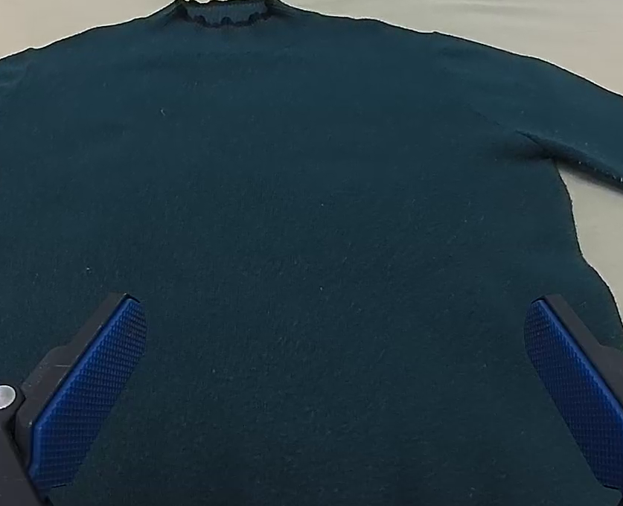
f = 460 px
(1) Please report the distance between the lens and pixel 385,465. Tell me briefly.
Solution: Estimated at 17.8 cm.
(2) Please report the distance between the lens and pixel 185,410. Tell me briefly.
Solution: Estimated at 19.1 cm.
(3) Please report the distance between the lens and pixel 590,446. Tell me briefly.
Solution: Estimated at 7.6 cm.
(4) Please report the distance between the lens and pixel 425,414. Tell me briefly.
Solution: Estimated at 18.9 cm.
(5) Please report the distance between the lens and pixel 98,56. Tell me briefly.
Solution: Estimated at 33.8 cm.
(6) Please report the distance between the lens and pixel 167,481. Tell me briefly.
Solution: Estimated at 17.3 cm.
